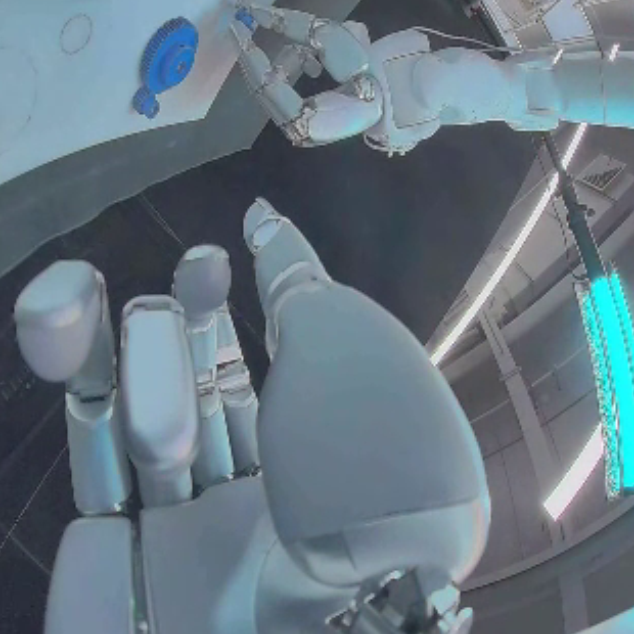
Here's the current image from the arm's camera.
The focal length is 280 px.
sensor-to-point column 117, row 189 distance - 26.7 centimeters.
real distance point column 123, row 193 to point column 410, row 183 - 90.8 centimeters.
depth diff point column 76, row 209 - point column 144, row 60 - 5.3 centimeters.
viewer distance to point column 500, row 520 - 176.2 centimeters.
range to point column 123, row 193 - 28.6 centimeters.
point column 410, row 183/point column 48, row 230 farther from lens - Point column 410, row 183.
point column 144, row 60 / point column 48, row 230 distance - 16.5 centimeters.
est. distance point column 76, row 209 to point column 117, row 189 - 6.6 centimeters.
